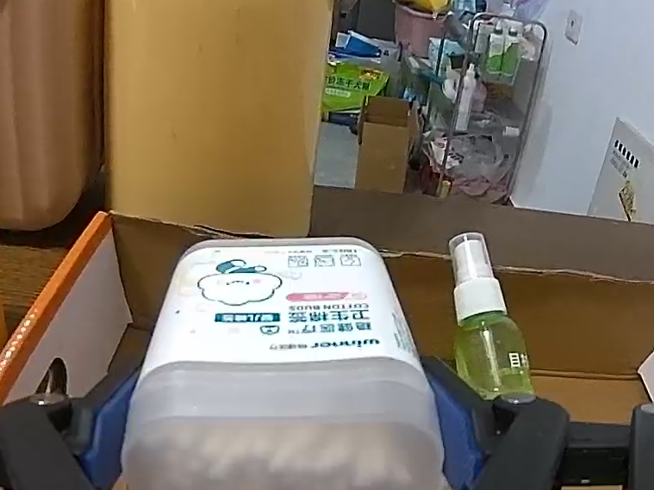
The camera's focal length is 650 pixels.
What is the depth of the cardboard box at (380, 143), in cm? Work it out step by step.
True span ≈ 17.0 cm
Endpoints: (359, 141), (411, 147)
Span in pixels = √((411 − 359)² + (147 − 141)²) = 52 px
Depth = focal length × true span / span in pixels = 650 × 17.0 / 52 = 212.5 cm
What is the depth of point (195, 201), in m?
0.38
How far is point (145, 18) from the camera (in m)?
0.34
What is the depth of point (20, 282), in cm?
36.4
